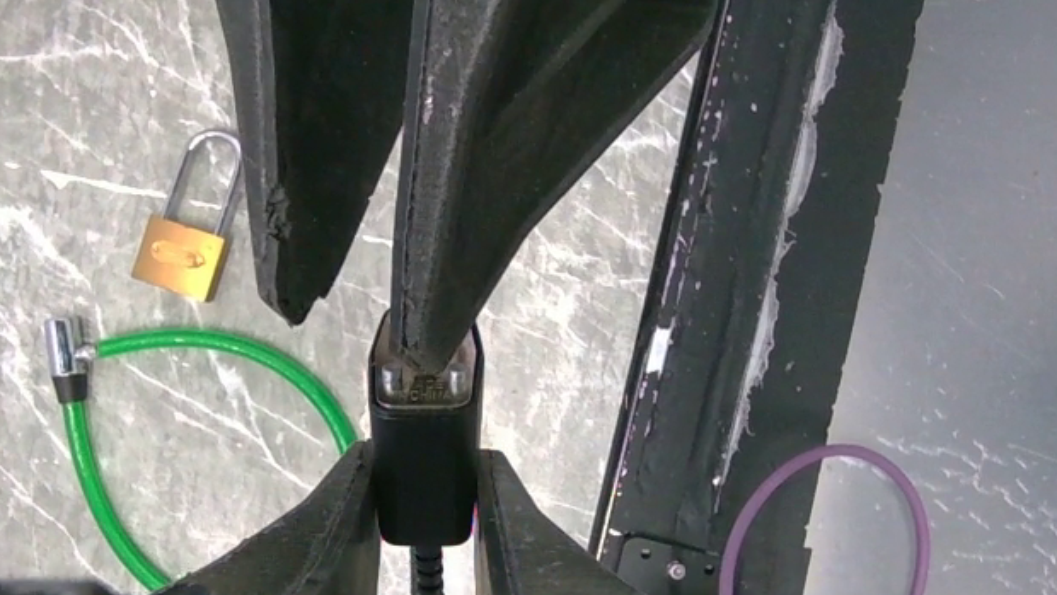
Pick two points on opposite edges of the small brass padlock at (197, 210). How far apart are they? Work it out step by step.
True span ~ 11.7 cm
Endpoints: (170, 291), (224, 130)
Span in the image = sqrt((224 - 170)**2 + (291 - 130)**2) = 170 px
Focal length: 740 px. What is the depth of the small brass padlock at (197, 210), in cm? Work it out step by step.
Distance from the camera = focal length * true span / span in the image = 740 * 11.7 / 170 = 50.9 cm
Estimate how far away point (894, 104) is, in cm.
45.3
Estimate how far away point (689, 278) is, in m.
0.470
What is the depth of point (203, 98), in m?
0.508
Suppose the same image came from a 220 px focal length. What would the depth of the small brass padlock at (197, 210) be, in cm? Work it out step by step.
Distance from the camera = focal length * true span / span in the image = 220 * 11.7 / 170 = 15.1 cm
